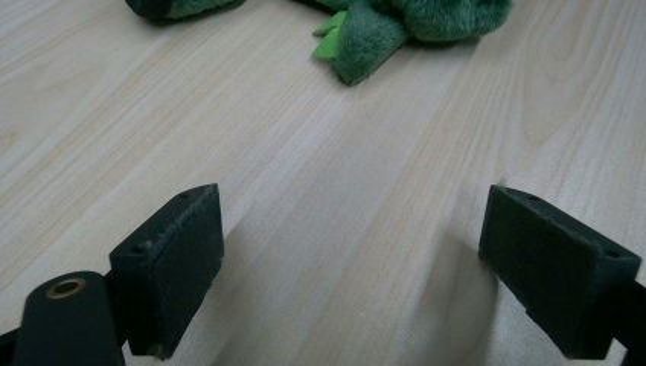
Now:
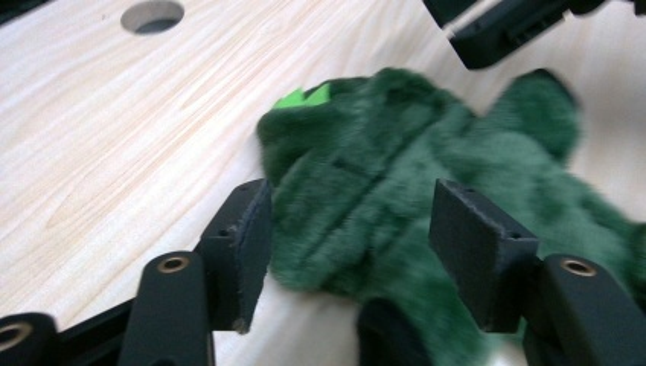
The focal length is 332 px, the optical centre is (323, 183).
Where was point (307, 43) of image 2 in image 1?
out of view
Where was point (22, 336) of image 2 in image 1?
on the gripper
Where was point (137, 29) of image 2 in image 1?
out of view
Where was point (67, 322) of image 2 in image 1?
out of view
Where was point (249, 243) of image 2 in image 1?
on the gripper
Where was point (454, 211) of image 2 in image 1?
on the gripper
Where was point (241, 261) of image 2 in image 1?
on the gripper
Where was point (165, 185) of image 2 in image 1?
out of view
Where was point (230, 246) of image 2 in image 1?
on the gripper
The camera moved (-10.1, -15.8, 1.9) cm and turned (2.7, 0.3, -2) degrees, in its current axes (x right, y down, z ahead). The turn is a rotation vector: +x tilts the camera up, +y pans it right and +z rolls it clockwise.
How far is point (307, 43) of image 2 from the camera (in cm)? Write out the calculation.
Match in image 1: out of view, so can't triangulate
Depth ≈ 25.4 cm
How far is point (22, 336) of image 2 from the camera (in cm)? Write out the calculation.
Match in image 1: it moves with the camera, so can't triangulate
Depth ≈ 5.2 cm
